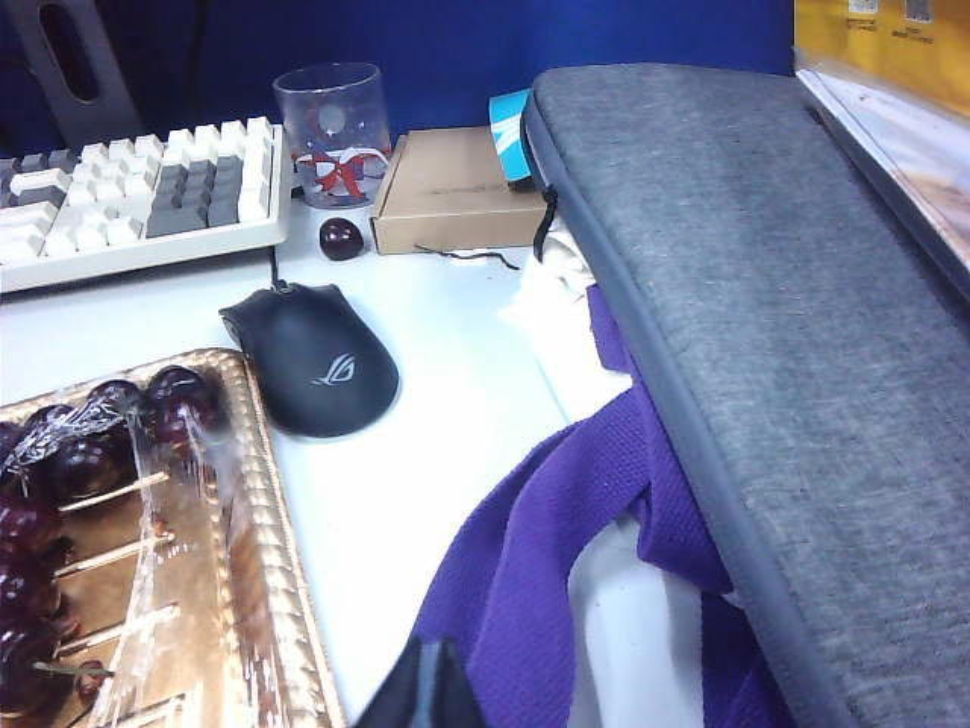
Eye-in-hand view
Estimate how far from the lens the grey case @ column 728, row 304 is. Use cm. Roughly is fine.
It's about 22 centimeters away.
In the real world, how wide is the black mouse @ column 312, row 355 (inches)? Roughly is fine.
Something like 2 inches.
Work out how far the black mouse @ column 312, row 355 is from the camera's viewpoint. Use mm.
Roughly 317 millimeters from the viewpoint.
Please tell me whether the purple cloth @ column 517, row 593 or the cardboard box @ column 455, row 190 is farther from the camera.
The cardboard box lies farther out.
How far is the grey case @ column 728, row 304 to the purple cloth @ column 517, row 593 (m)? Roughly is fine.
~0.11 meters
